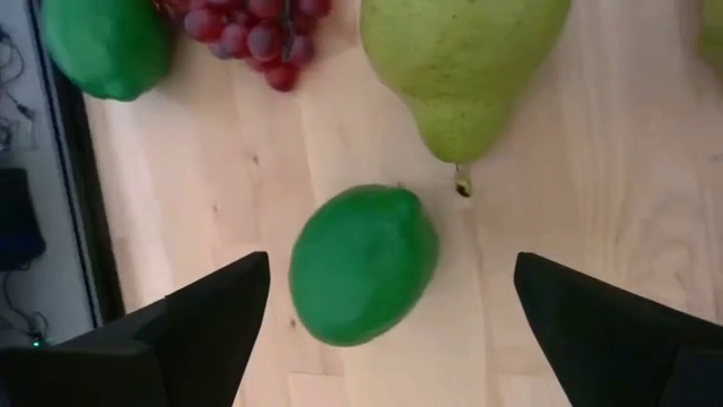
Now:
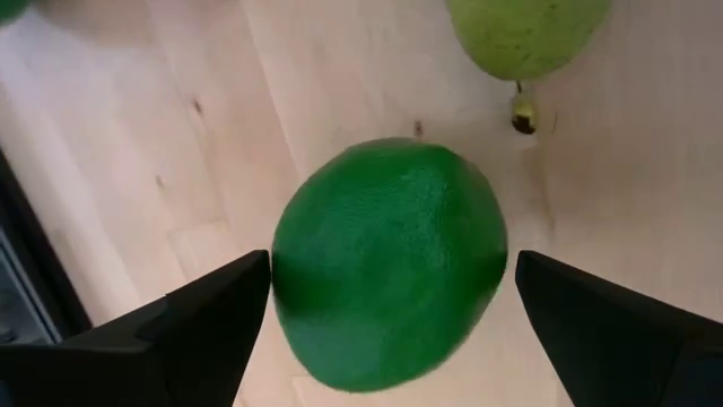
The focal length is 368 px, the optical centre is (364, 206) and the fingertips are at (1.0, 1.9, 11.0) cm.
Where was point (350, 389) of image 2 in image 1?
[333, 339]
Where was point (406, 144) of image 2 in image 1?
[387, 188]
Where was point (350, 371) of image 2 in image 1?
[335, 323]
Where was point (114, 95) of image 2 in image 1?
[198, 146]
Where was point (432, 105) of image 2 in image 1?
[407, 173]
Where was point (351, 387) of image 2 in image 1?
[333, 336]
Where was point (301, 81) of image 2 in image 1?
[327, 150]
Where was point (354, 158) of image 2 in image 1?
[353, 194]
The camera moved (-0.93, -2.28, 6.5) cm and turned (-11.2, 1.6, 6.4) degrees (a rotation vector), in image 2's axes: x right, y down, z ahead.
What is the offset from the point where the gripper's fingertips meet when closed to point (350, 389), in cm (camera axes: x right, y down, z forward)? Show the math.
Match in image 1: (333, 339)
Lens distortion: small
With the camera's turn undone = (333, 339) rotated by (11.2, -1.6, -6.4) degrees = (335, 265)
Parallax in y = 265 − 389 = -124 px
Pixels from centre = 265 − 206 = 59 px
Depth = (focal length × move down − pixels from centre × move ahead) ÷ parallax = (368 × (-2.28) − 59 × 6.5) ÷ (-124) = (-839.04 − 383.5) ÷ (-124) = -1222.54 ÷ (-124) = 9.9 cm
Right of the camera = (x − centre x) × depth ÷ focal length = (350 − 364) × 9.9 ÷ 368 = -0.4 cm
Down from the camera = (y − centre y) × depth ÷ focal length = (389 − 206) × 9.9 ÷ 368 = 4.9 cm
From the fingertips = (right, down, depth) − fingertips = (-0.4, 4.9, 9.9) − (1.0, 1.9, 11.0) = (-1.4, 3.0, -1.1) cm
Between the fingers? no
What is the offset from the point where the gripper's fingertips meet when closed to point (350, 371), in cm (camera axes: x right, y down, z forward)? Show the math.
Match in image 1: (335, 323)
Lens distortion: small
With the camera's turn undone = (335, 323) rotated by (11.2, -1.6, -6.4) degrees = (335, 251)
Parallax in y = 251 − 371 = -120 px
Pixels from centre = 251 − 206 = 45 px
Depth = (focal length × move down − pixels from centre × move ahead) ÷ parallax = (368 × (-2.28) − 45 × 6.5) ÷ (-120) = (-839.04 − 292.5) ÷ (-120) = -1131.54 ÷ (-120) = 9.4 cm
Right of the camera = (x − centre x) × depth ÷ focal length = (350 − 364) × 9.4 ÷ 368 = -0.4 cm
Down from the camera = (y − centre y) × depth ÷ focal length = (371 − 206) × 9.4 ÷ 368 = 4.2 cm
From the fingertips = (right, down, depth) − fingertips = (-0.4, 4.2, 9.4) − (1.0, 1.9, 11.0) = (-1.4, 2.3, -1.6) cm
Between the fingers? maybe
